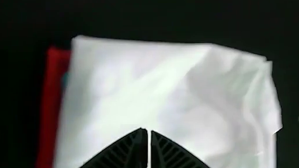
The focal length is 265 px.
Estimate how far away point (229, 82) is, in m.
0.30
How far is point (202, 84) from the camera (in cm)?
28.5
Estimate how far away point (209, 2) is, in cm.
34.4
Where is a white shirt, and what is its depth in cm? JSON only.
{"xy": [175, 97], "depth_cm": 27.3}
